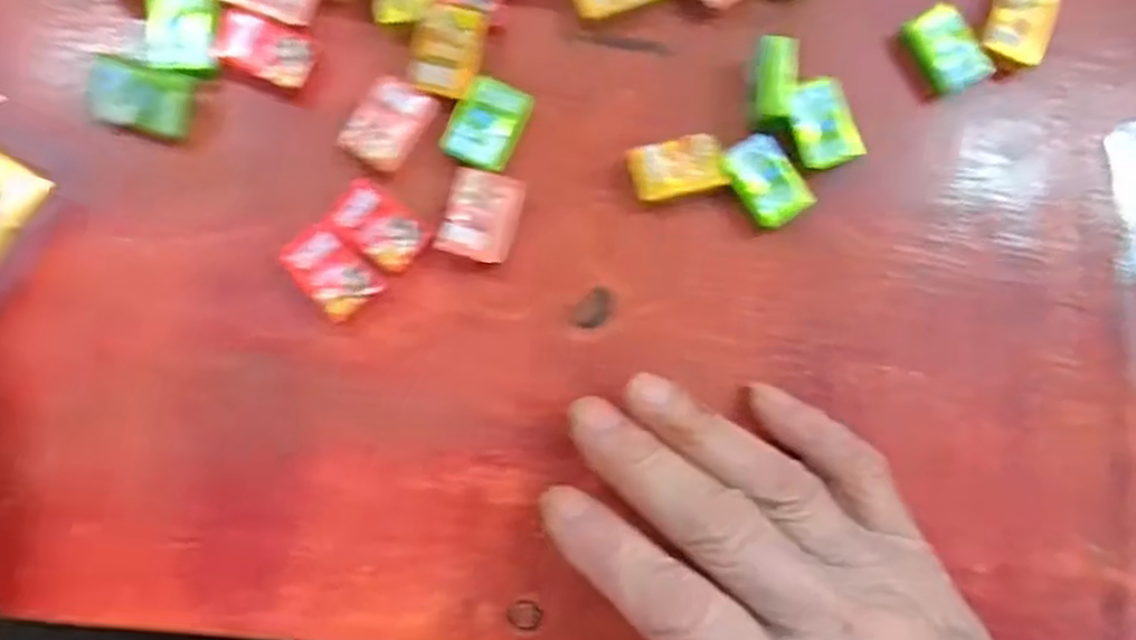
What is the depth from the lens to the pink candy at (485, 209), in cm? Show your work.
Edges: (497, 173), (469, 259)
Actual span across the line of sight ≈ 2.6 cm
Span in the image = √((497 − 469)² + (259 − 173)²) = 90 px
Focal length ≈ 850 px
Distance = focal length × actual span ÷ span in the image = 850 × 2.6 ÷ 90 = 24.6 cm
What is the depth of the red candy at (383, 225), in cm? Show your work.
Edges: (341, 195), (416, 256)
Actual span across the line of sight ≈ 2.7 cm
Span in the image = √((416 − 341)² + (256 − 195)²) = 97 px
Distance = focal length × actual span ÷ span in the image = 850 × 2.7 ÷ 97 = 23.7 cm
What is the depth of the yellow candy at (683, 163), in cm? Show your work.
Edges: (629, 172), (723, 150)
Actual span across the line of sight ≈ 2.9 cm
Span in the image = √((723 − 629)² + (172 − 150)²) = 97 px
Distance = focal length × actual span ÷ span in the image = 850 × 2.9 ÷ 97 = 25.4 cm
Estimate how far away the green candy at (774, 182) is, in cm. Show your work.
Edges: (738, 142), (792, 219)
Actual span across the line of sight ≈ 2.8 cm
Span in the image = √((792 − 738)² + (219 − 142)²) = 94 px
Distance = focal length × actual span ÷ span in the image = 850 × 2.8 ÷ 94 = 25.3 cm
